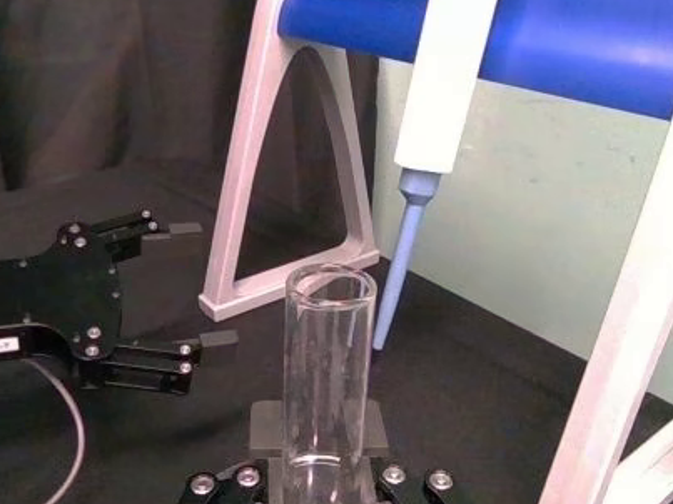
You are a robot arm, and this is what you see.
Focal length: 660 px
Input: distance from camera to the spot at pixel (358, 389)?
Output: Somewhere near 14.1 centimetres.
Input: How far from the camera would you say the spot at pixel (333, 2) is?
Output: About 38.6 centimetres from the camera.
Input: I need to know: is the spot at pixel (176, 137) over 100 centimetres from the camera?
Output: No.
Input: what depth is the spot at pixel (433, 252) at
Output: It's about 98.1 centimetres away.
Input: Depth of the spot at pixel (214, 147) from the viewer?
Output: Looks like 80.6 centimetres.
Input: Compute the depth of the spot at pixel (293, 167) in camera coordinates.
Output: Close to 93.5 centimetres.
